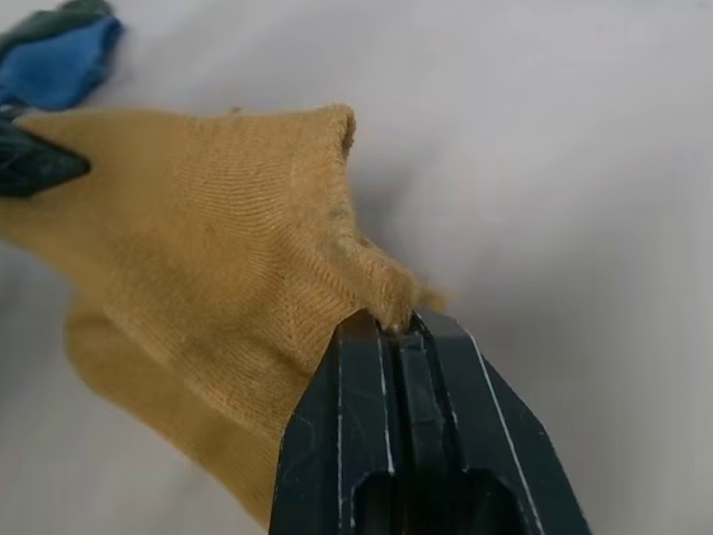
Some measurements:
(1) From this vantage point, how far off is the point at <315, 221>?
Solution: 10.3 cm
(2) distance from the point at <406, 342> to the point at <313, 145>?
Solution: 5.3 cm
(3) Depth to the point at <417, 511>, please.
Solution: 6.1 cm
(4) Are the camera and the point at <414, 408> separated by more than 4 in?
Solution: nope
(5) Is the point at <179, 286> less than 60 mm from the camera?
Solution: nope
